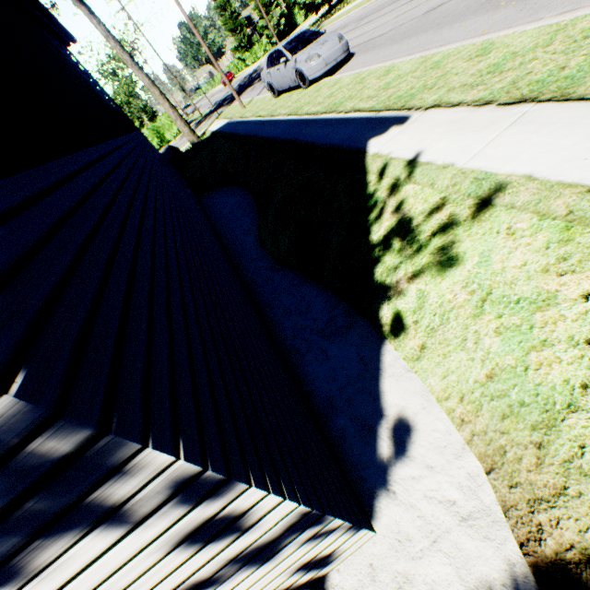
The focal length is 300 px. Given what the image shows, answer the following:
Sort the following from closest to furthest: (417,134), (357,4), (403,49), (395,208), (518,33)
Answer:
(395,208) < (417,134) < (518,33) < (403,49) < (357,4)

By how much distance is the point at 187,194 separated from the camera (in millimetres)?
10398

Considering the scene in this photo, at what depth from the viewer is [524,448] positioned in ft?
7.52

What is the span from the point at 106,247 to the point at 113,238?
0.84ft

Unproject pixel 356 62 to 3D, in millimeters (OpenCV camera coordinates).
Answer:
(2137, -8113, 10281)

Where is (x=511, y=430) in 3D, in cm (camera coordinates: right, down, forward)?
(175, 110, 239)

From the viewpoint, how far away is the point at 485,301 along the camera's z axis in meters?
2.80

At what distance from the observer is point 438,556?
2334mm

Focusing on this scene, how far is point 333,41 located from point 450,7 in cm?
374

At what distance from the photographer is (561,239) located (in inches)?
97.3

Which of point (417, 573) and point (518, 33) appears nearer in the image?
point (417, 573)

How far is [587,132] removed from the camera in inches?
110

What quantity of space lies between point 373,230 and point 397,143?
63.2 inches

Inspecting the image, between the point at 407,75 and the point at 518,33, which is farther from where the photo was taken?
the point at 407,75

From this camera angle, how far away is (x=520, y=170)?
2939 mm

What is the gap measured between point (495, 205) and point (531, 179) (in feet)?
1.11

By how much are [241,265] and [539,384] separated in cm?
620

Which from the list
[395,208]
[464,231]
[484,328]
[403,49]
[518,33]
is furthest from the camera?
[403,49]

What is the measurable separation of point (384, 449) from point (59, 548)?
267 cm

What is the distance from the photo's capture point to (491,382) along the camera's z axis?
2.60 metres

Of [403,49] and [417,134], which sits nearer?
[417,134]

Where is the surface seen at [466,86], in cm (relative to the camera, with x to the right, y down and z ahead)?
(269, -328, 464)

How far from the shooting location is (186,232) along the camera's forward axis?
5.02 meters
